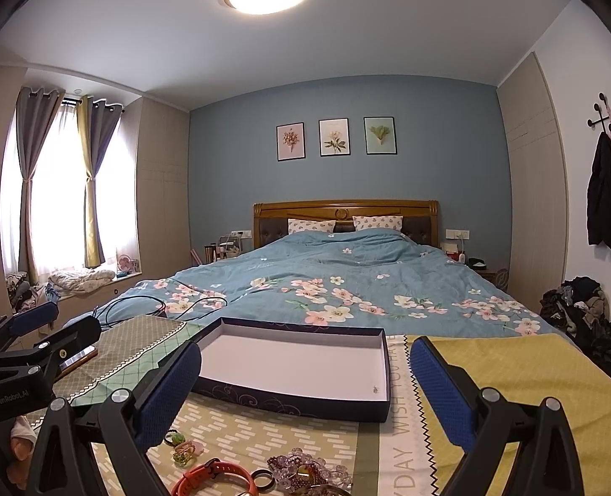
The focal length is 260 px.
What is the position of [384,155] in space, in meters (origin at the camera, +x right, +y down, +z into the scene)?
(0.759, -0.898, 2.299)

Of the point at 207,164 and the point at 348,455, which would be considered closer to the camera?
the point at 348,455

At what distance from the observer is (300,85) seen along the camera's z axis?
7.974ft

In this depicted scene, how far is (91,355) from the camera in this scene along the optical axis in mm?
312

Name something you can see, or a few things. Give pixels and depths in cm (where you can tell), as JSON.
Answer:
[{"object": "black ring", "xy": [264, 481]}, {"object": "green-bead ring", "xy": [175, 438]}, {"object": "empty dark blue box", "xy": [290, 404], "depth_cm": 24.0}, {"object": "crystal bracelet", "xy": [309, 476]}, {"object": "orange wristband", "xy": [215, 490]}]

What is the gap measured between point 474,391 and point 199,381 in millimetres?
300

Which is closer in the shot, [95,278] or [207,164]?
[95,278]

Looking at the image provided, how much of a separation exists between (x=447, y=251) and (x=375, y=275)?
1399 mm

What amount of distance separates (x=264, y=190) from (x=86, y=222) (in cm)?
190.8

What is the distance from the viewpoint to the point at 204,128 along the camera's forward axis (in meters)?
2.794

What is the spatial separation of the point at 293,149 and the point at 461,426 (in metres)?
2.707

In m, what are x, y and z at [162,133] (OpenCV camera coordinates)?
(-1.604, -1.339, 2.394)

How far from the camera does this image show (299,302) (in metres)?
0.743

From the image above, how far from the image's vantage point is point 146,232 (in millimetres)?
2285

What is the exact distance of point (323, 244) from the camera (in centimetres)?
203.8

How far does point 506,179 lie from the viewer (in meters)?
1.967

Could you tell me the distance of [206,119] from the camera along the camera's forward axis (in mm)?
2773
